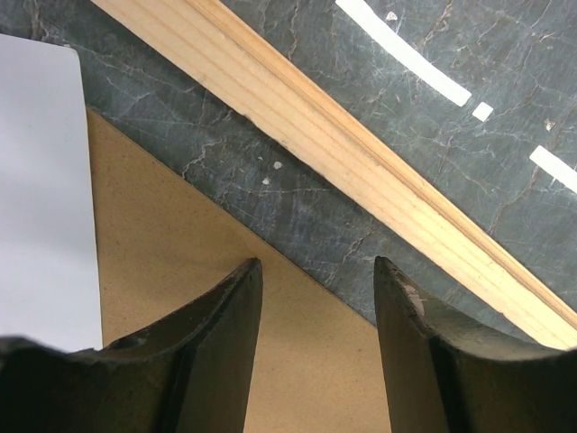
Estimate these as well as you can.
distance from camera to the surface at (401, 352) in centimeters? Number only.
=> 9.4
distance from camera to the surface at (142, 287) in centimeters? Number only.
=> 15.5
distance from camera to the surface at (499, 226) in centimeters? Number only.
=> 15.7
distance from camera to the surface at (75, 347) in centimeters? Number only.
=> 16.5
distance from camera to the surface at (393, 96) in centimeters? Number only.
=> 13.1
distance from camera to the surface at (389, 147) in centimeters? Number only.
=> 13.9
Find the real distance, not the image one, between the surface at (142, 287) and the surface at (75, 347). (in centimeters) Number only.
=> 4.1
